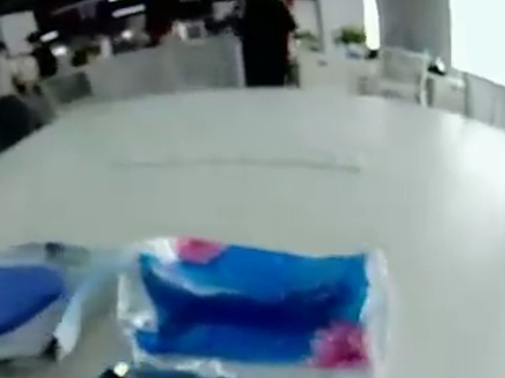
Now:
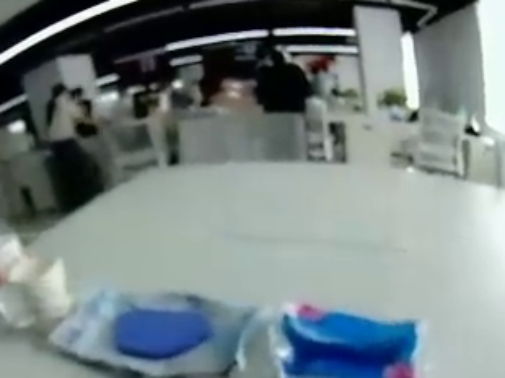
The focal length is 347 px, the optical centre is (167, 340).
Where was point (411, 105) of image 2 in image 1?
[371, 45]
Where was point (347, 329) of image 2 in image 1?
[252, 272]
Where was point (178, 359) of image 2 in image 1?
[9, 335]
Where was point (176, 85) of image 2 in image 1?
[126, 35]
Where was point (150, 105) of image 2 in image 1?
[89, 52]
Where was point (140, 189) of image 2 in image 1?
[53, 132]
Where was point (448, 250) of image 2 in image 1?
[416, 170]
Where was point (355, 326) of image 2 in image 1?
[268, 267]
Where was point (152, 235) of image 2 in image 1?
[44, 178]
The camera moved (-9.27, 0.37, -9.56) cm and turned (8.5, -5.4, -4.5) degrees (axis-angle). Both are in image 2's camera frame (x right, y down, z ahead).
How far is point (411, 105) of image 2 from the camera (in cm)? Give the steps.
Same point in image 1: (371, 45)
Lens distortion: too large to triangulate
Depth ≈ 209.4 cm
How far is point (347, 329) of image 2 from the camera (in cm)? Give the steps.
Same point in image 1: (252, 272)
Lens distortion: too large to triangulate
Depth ≈ 27.3 cm
